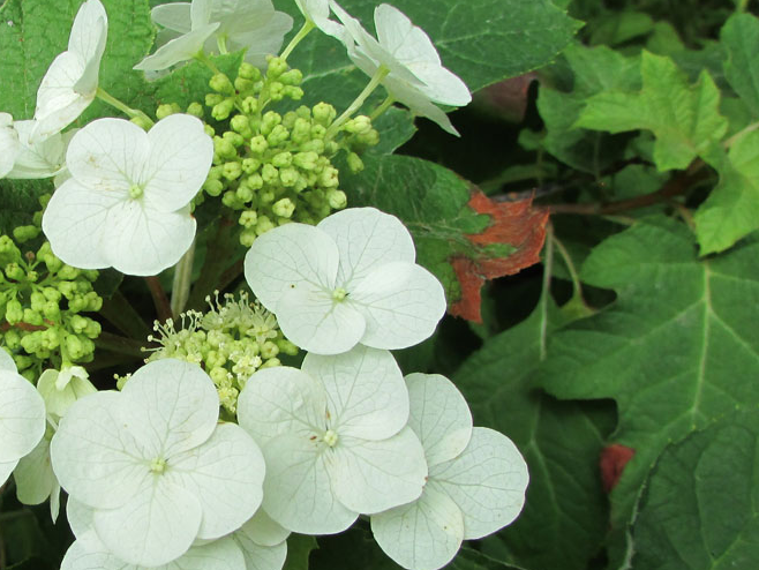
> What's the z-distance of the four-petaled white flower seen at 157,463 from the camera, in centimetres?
19.9 cm
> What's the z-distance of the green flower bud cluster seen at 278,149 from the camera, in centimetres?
21.9 cm
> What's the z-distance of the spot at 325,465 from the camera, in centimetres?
20.6 cm
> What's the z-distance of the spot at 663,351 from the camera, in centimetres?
33.1 cm
